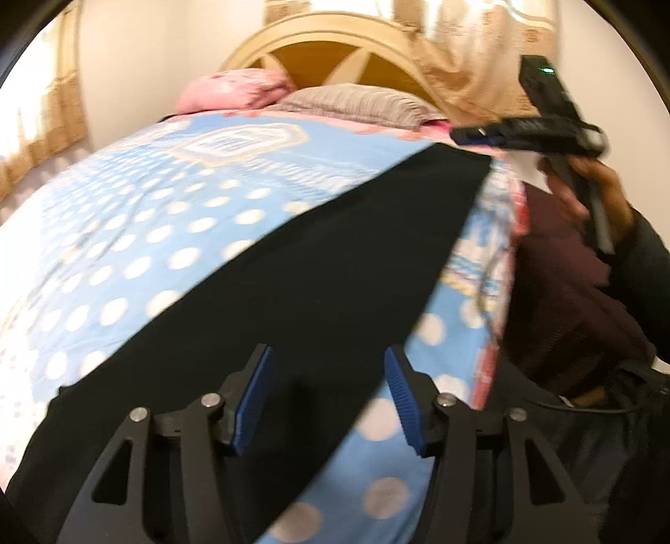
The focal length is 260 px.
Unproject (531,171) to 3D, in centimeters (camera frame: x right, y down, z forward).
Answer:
(89.5, -50.1, 76.9)

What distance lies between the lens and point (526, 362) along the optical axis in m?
0.272

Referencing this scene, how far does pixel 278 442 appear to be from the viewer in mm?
129

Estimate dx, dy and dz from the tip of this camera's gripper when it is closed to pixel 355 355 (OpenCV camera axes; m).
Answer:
(0.020, 0.014, 0.043)

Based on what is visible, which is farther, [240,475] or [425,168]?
[425,168]

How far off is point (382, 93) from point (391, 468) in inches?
38.26

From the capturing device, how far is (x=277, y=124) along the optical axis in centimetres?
63.3

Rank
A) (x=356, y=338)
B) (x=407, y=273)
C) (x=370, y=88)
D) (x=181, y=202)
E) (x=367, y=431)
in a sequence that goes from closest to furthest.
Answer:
(x=367, y=431), (x=356, y=338), (x=407, y=273), (x=181, y=202), (x=370, y=88)

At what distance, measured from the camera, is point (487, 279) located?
23.5 cm

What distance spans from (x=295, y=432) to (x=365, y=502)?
65mm

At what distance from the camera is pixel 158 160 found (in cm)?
45.3

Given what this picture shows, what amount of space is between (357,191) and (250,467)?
302 millimetres

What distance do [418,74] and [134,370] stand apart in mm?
1231

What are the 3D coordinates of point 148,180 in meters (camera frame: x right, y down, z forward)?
(-0.335, -0.199, 0.366)

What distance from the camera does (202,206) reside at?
296 millimetres

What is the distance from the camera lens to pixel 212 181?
34.9 cm

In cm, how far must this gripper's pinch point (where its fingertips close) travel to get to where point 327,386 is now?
4.0

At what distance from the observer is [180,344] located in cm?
15.7

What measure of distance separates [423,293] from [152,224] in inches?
12.85

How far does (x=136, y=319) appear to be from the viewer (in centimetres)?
17.4

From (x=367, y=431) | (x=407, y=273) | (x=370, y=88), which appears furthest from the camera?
(x=370, y=88)

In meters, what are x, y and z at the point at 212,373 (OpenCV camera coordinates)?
(-0.075, 0.057, 0.148)

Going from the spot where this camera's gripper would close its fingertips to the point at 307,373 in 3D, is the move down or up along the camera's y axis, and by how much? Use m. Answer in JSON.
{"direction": "down", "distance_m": 0.022}

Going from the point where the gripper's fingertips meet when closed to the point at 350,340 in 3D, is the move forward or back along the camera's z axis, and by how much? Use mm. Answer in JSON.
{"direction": "forward", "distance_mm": 49}

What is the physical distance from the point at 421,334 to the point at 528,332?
0.222 meters

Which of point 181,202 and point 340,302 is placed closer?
point 340,302
